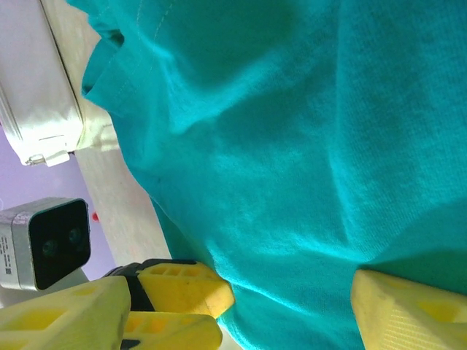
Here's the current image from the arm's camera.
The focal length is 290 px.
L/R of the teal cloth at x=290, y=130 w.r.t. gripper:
right
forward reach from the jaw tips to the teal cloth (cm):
2.2
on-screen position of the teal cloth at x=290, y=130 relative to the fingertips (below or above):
above
